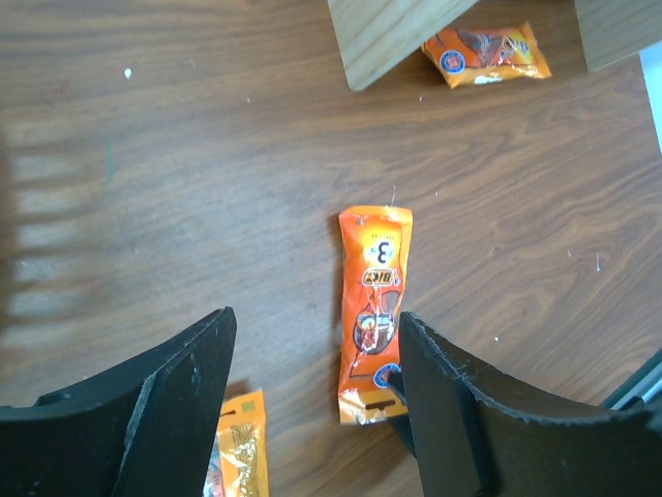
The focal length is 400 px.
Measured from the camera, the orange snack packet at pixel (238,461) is 12 inches away.
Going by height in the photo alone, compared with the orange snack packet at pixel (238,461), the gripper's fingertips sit higher.
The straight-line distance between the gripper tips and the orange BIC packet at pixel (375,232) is 8 inches.
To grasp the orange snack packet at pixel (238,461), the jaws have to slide left.
